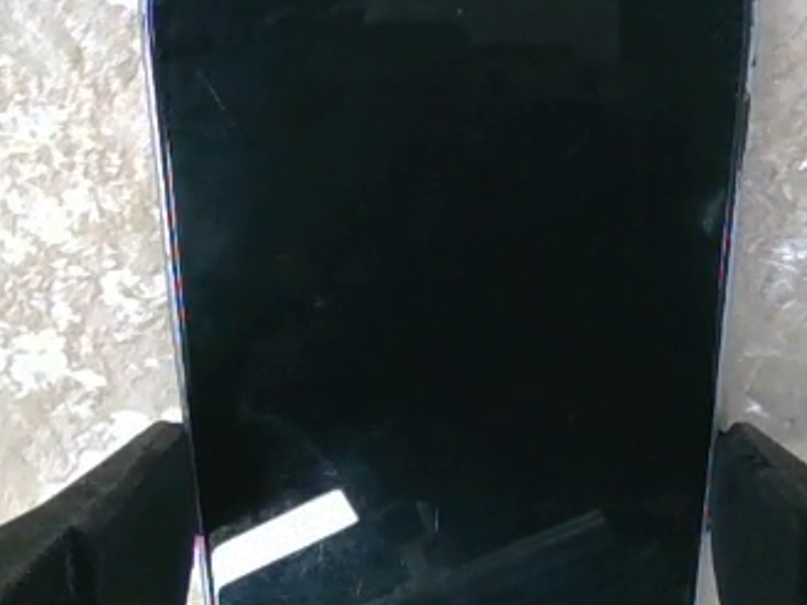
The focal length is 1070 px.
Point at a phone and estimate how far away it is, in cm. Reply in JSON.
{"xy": [451, 75], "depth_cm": 12.6}
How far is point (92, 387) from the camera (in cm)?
15.3
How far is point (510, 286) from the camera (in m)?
0.135
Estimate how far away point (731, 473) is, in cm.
13.6
